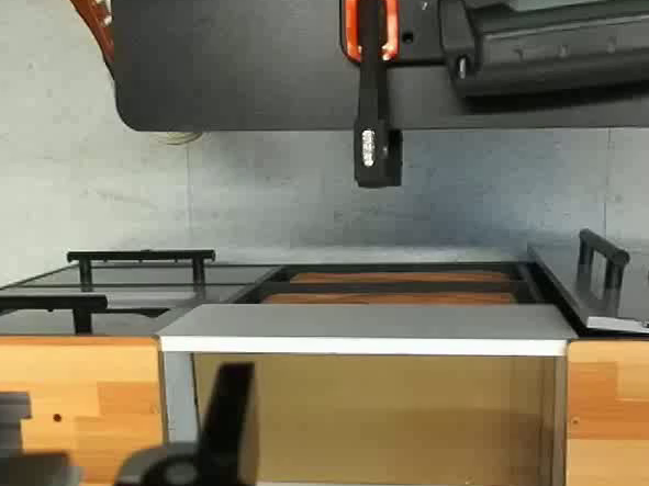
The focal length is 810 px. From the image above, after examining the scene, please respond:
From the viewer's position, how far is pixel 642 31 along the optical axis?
0.42 m

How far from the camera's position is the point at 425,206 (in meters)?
1.23

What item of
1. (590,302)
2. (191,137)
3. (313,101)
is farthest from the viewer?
(191,137)

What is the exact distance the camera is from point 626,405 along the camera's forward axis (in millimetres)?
608

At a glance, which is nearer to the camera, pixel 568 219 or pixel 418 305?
pixel 418 305

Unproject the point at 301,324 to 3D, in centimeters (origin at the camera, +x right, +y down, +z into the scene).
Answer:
(-2.2, 7.9, 77.3)

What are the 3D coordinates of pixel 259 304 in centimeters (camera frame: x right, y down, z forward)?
(-7.6, 7.3, 94.4)

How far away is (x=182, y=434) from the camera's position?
0.73m

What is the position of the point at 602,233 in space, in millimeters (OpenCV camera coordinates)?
(412, -14, 1190)

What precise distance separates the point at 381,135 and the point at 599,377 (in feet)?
0.97

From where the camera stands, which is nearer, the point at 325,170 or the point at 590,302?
the point at 590,302

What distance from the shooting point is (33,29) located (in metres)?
1.32

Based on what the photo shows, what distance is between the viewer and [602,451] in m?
0.61

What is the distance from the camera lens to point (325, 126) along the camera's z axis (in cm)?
49.5

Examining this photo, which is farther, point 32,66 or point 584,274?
point 32,66

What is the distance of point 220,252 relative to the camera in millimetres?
1306

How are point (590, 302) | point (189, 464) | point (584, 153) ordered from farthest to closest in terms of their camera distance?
point (584, 153)
point (590, 302)
point (189, 464)

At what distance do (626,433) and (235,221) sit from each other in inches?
31.55

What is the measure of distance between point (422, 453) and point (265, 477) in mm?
157

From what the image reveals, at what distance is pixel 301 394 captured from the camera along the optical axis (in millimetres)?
752

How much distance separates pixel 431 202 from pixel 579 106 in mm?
765

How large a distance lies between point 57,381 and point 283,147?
651mm

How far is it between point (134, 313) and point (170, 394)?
155 mm
